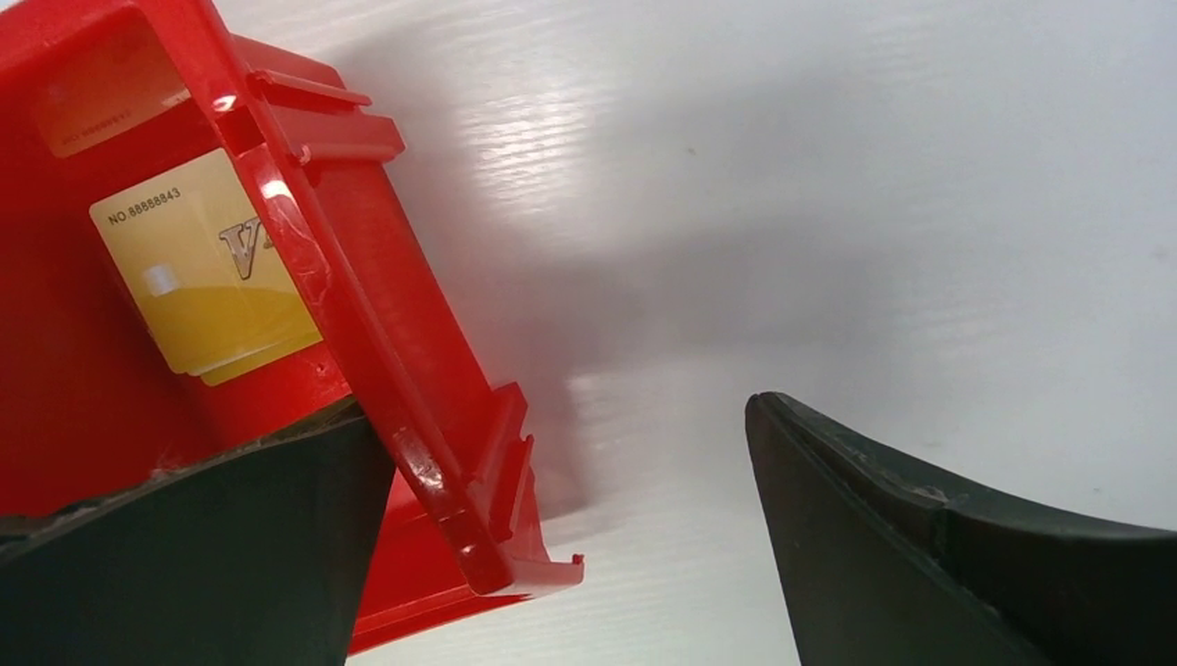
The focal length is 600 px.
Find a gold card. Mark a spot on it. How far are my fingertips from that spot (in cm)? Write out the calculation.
Where the fingertips would meet: at (573, 404), depth ≈ 14.9 cm
Gold card: at (208, 272), depth ≈ 17.6 cm
Ahead = object depth - fingertip depth = 17.6 - 14.9 = 2.7 cm
Right of the fingertips ≈ -10.9 cm
Down from the fingertips ≈ -3.5 cm
Straight-line distance = √(ahead² + right² + down²) = √(2.7² + (-10.9)² + (-3.5)²) = 11.8 cm
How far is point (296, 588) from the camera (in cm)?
9.4
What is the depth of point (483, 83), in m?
0.178
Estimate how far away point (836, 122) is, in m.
0.176
